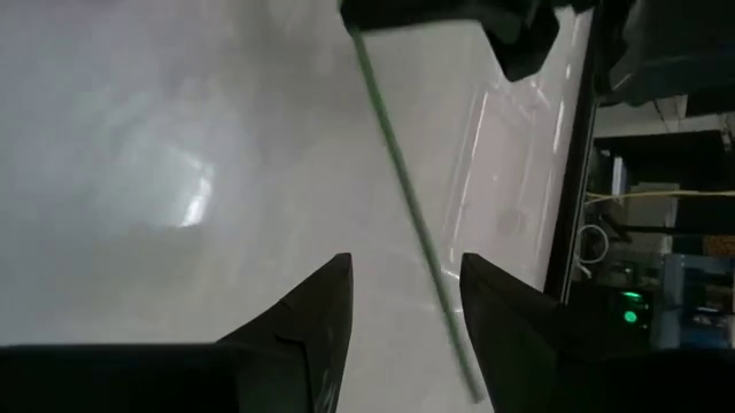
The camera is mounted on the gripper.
Compute the depth of the point at (x=470, y=389) in camera coordinates. No need to be exact. Tell me briefly.
I'd estimate 33 cm.

Say whether the point at (x=37, y=181) is located less than 20 cm from the camera that shot this.
yes

Check whether the distance from the camera to the point at (x=405, y=92) is below 40 cm.
yes

Is the camera more than 9 cm away from the point at (x=106, y=322)?
yes

Say the depth of the point at (x=288, y=146). No need to be exact. Tell me briefly.
Looks like 21 cm.

Calculate the distance from the point at (x=106, y=322) to the point at (x=628, y=131). No need to be exact. Tell me briefly.
Close to 382 cm.

Guess how far the point at (x=628, y=131) is from the lens. No need to be exact. Tell me briefly.
313 cm, roughly.

What's the distance to the point at (x=439, y=234) from the camera position? No need to be exact. Tell me briefly.
Around 30 cm.

